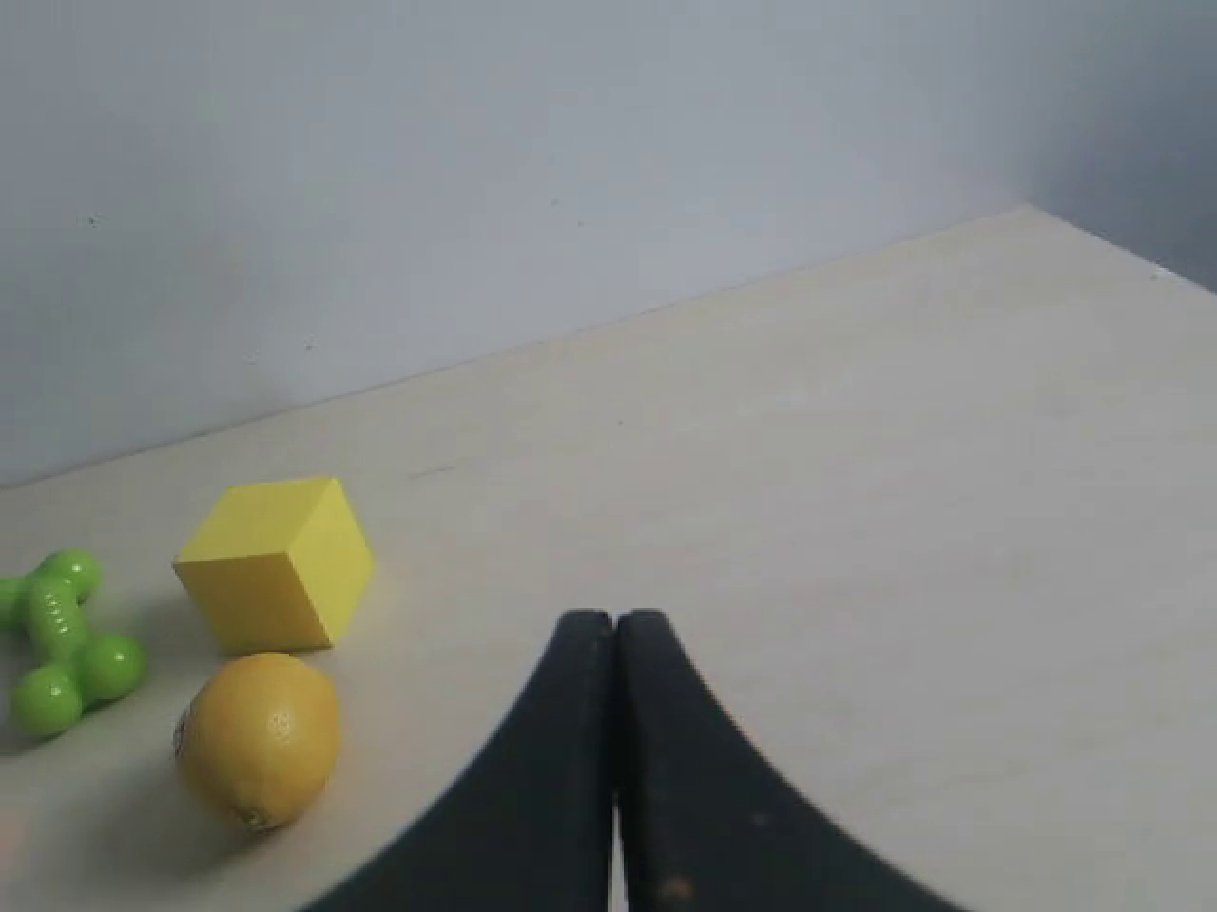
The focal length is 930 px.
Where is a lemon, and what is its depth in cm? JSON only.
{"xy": [259, 732], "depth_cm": 33.7}
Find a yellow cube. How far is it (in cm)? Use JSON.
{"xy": [276, 565], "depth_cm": 42.1}
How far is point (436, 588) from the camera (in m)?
0.465
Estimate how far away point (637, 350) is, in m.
0.634
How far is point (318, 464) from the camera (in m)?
0.595
